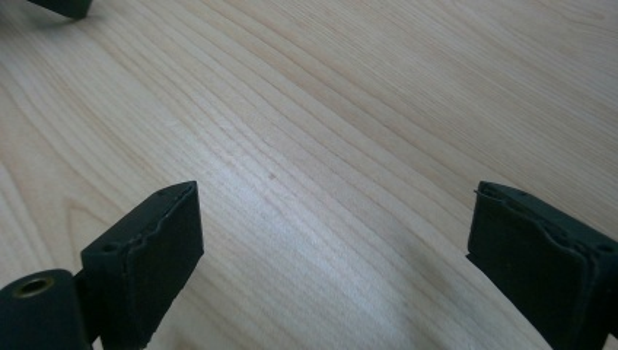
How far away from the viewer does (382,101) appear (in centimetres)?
15.6

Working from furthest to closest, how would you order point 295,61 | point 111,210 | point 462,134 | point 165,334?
point 295,61 > point 462,134 > point 111,210 > point 165,334

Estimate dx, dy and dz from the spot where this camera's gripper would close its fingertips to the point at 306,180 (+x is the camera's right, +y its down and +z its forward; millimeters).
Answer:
(-9, -4, 21)

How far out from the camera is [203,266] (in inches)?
4.52

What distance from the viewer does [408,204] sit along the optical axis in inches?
5.08

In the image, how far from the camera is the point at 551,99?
0.523ft

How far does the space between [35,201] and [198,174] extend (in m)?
0.064

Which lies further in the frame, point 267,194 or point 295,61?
point 295,61

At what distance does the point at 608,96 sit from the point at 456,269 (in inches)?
5.17

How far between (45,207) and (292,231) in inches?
3.86

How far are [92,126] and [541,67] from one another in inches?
9.06

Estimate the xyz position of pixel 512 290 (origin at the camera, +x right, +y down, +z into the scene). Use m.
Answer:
(0.049, 0.028, 0.076)

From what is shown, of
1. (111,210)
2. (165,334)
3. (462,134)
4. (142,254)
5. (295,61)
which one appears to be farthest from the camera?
(295,61)

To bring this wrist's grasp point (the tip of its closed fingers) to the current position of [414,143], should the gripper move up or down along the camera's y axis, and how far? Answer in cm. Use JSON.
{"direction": "up", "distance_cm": 2.1}

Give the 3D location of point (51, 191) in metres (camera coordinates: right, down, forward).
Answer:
(-0.104, 0.007, 0.127)

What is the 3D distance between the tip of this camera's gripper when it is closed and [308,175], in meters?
0.025

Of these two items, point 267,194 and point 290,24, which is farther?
point 290,24

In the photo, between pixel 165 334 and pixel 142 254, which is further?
pixel 165 334

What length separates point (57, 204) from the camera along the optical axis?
0.125m

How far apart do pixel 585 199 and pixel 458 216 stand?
0.187 feet

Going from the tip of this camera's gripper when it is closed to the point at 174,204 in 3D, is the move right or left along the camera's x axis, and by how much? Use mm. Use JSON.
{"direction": "left", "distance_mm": 41}

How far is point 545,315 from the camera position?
66 mm

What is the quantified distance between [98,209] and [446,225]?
0.453ft

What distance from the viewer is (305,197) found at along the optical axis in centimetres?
13.0

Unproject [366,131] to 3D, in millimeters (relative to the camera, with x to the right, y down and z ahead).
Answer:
(27, -20, 147)

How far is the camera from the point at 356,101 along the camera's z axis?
15.6cm

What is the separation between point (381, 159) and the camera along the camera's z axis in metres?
0.139
